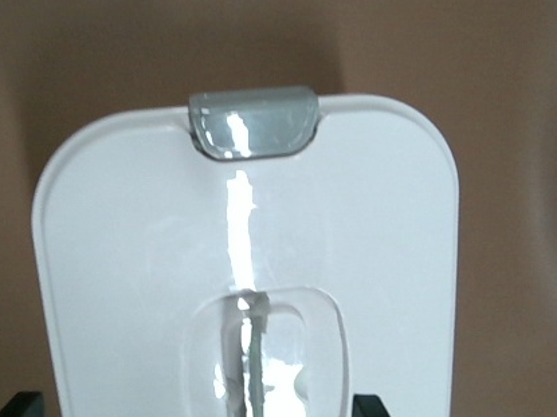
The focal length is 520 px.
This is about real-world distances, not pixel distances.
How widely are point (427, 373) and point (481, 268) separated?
0.648 feet

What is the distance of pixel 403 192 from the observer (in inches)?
11.70

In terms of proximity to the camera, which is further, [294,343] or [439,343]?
[439,343]

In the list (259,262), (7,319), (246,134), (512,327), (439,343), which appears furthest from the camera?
(512,327)

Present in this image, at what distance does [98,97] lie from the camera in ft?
1.273

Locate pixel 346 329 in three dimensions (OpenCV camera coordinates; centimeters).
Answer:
(4.0, 7.1, 30.9)

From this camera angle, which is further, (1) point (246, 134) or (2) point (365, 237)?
(2) point (365, 237)

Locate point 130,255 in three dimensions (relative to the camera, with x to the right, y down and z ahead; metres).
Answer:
(-0.078, 0.025, 0.267)

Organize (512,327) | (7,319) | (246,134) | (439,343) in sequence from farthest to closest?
(512,327)
(7,319)
(439,343)
(246,134)

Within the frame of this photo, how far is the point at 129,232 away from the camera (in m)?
0.265

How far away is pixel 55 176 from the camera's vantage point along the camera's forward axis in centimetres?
25.1

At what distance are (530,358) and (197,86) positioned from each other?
41.6 cm

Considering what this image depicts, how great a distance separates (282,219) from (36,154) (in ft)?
0.716

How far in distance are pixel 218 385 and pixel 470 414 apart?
34.2 centimetres

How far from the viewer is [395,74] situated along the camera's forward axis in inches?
17.36

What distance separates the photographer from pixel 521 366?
53.3cm

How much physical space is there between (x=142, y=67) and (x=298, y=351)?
0.240 metres

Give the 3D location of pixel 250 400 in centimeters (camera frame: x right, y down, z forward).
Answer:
(-1.6, 11.1, 29.6)

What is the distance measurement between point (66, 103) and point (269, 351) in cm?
24.0

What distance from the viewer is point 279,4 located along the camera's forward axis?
40.7cm

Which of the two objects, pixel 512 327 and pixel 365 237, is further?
pixel 512 327

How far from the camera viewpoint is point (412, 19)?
43.5 centimetres

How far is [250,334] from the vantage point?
0.948ft
